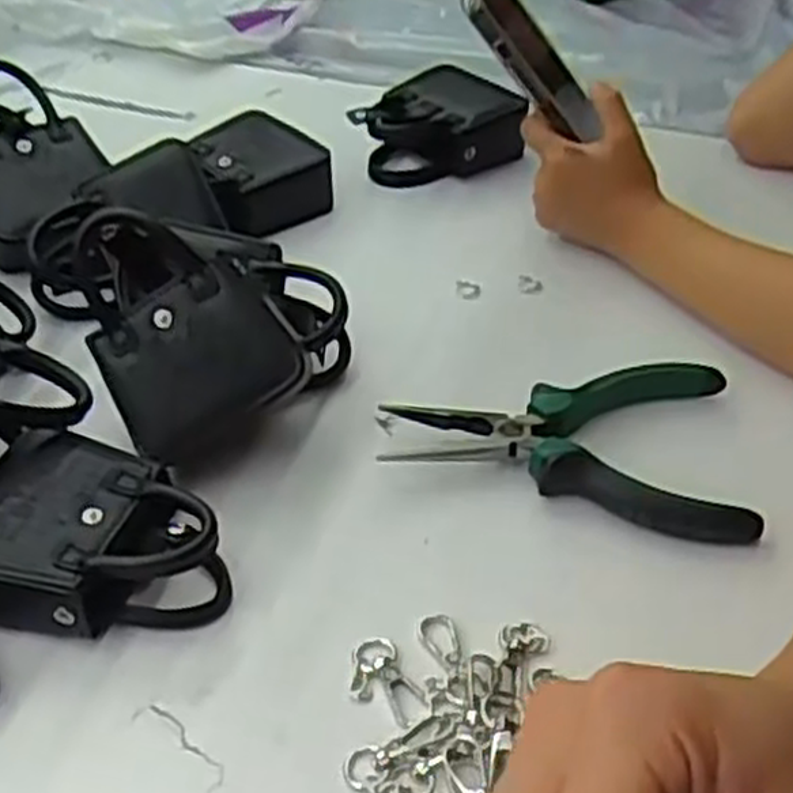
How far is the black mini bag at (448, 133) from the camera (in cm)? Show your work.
Edge pixels: (368, 160), (528, 105)
True span ≈ 10.3 cm
Span in pixels = √((528 − 368)² + (160 − 105)²) = 169 px
Focal length ≈ 1040 px
Depth = focal length × true span ÷ span in pixels = 1040 × 10.3 ÷ 169 = 63.4 cm
